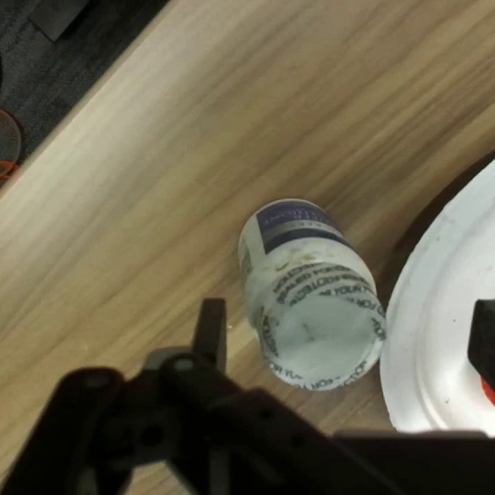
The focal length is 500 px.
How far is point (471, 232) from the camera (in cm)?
21.7
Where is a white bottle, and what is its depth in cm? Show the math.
Location: (317, 317)
Edges: (249, 318), (367, 268)
Apparent size = sqrt((367 - 249)**2 + (318 - 268)**2) = 128 px
True size ~ 4.2 cm
Depth = focal length * true size / apparent size = 500 * 4.2 / 128 = 16.4 cm
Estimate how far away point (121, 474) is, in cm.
11.0
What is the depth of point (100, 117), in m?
0.206
